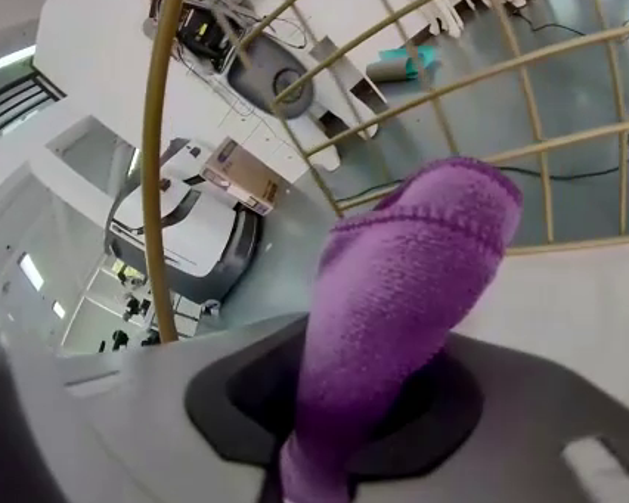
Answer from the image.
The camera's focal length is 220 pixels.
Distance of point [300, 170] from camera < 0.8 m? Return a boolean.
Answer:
false
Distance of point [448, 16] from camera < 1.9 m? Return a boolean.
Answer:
true
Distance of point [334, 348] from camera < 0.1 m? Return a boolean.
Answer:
true
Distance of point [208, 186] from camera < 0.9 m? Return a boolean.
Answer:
false
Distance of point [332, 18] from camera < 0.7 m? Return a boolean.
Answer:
false
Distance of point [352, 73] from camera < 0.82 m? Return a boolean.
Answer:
false
